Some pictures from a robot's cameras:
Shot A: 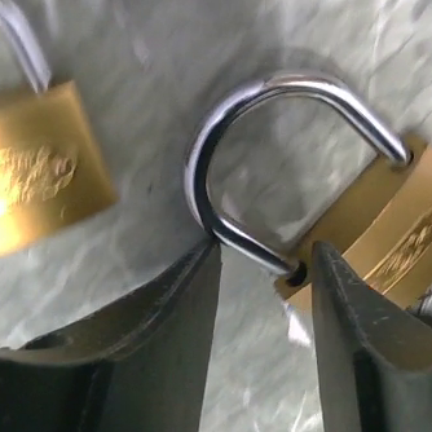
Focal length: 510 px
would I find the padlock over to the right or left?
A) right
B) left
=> A)
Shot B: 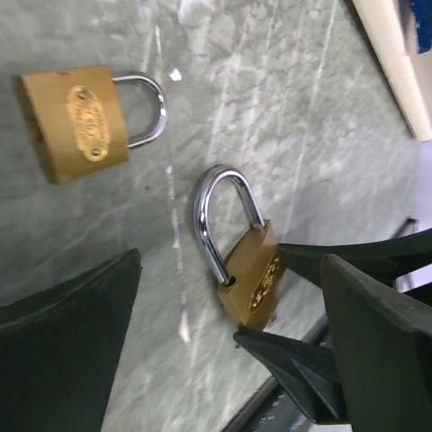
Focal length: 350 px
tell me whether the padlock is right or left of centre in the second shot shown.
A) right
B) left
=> B)
